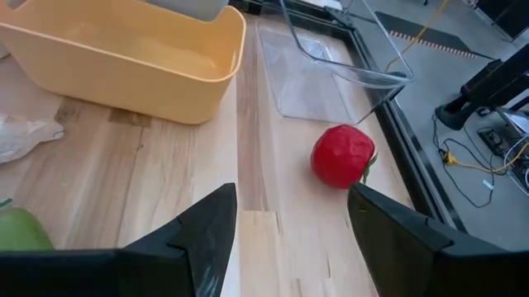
In which direction and by how much should the end effector translate sideways to align with the tomato @ [343, 155] in mm?

Right: 64 mm.

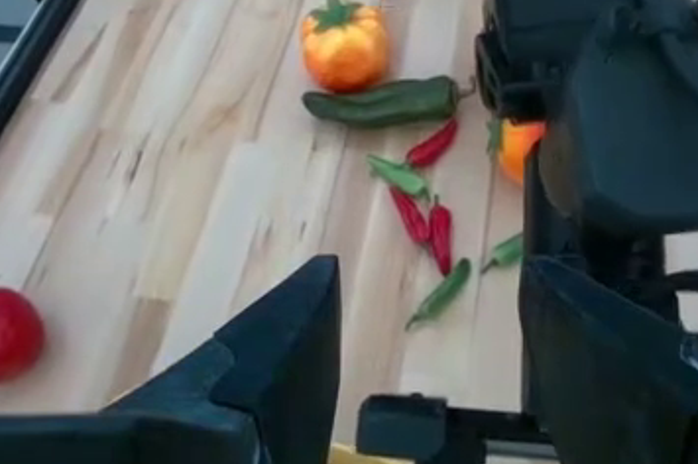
In which direction and by how much should the end effector translate sideways to align with the dark green cucumber @ [380, 105] in mm?

Left: 5 mm.

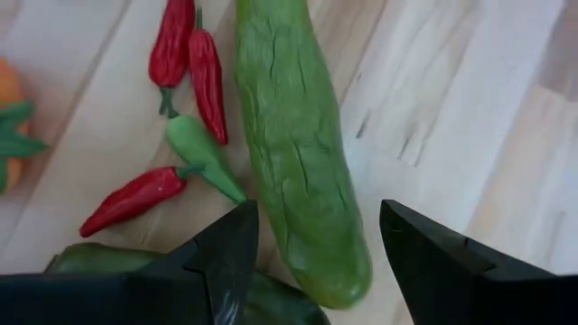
In which direction and by how much should the end effector translate sideways to align with the green cucumber @ [293, 135] in mm?

Left: 11 mm.

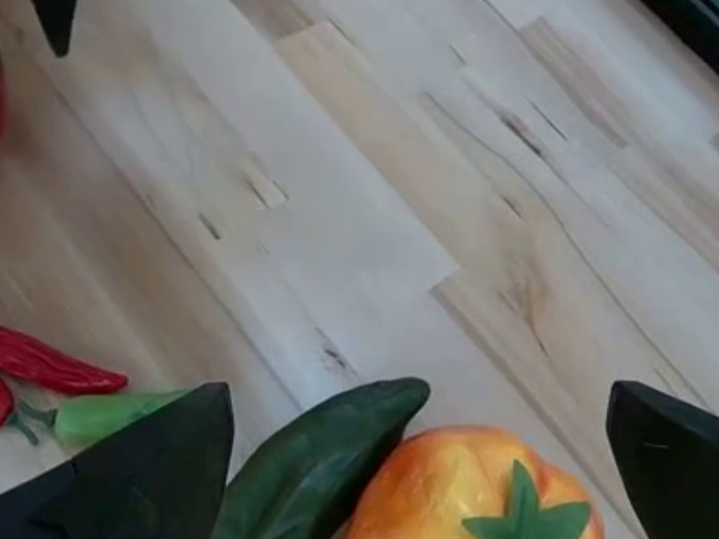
In which direction and by how much should the end effector translate sideways to align with the dark green cucumber @ [304, 490] in mm?

Left: 33 mm.

